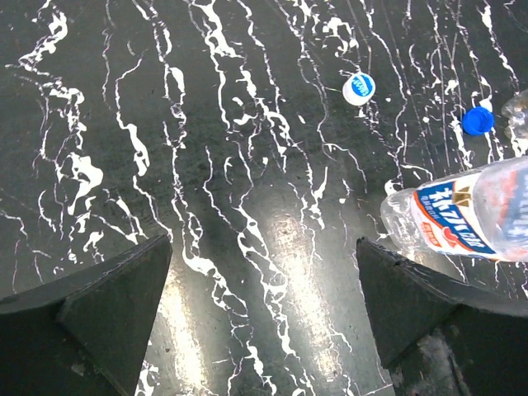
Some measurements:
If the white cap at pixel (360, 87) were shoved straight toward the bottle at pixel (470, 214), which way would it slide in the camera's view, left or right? right
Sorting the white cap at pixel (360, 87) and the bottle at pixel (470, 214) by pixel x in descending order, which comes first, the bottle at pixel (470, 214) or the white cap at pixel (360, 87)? the bottle
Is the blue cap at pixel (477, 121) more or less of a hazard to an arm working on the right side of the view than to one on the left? more
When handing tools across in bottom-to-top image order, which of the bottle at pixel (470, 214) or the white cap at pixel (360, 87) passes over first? the bottle
